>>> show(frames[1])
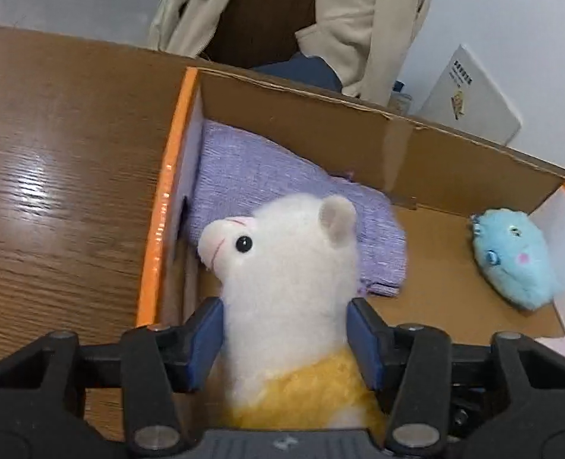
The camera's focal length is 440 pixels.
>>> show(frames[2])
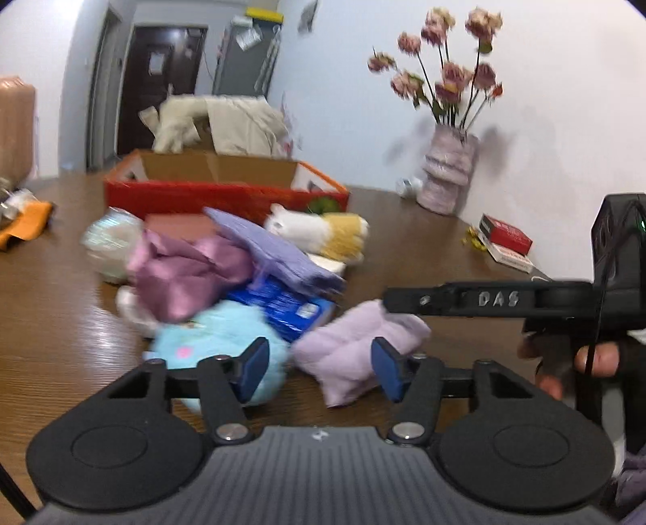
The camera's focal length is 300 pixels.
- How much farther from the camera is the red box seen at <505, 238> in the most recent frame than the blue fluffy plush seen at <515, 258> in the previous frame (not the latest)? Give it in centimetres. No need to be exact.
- 25 centimetres
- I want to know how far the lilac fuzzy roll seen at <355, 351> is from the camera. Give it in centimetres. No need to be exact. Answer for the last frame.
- 18 centimetres
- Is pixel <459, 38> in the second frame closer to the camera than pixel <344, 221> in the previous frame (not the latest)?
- no
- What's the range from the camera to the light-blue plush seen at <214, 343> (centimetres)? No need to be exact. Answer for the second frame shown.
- 17 centimetres
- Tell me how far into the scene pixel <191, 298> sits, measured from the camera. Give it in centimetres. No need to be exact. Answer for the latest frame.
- 19 centimetres
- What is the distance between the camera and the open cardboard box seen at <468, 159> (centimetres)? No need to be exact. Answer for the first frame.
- 31 centimetres
